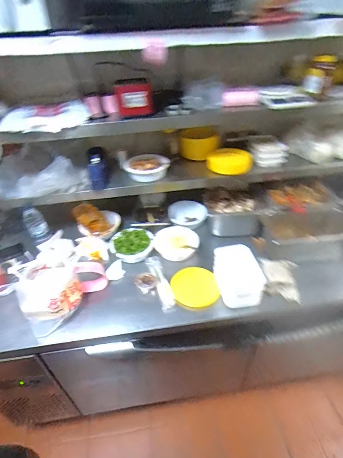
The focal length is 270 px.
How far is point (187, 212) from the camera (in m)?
1.249
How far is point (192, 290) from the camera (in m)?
0.949
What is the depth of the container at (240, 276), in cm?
90.1
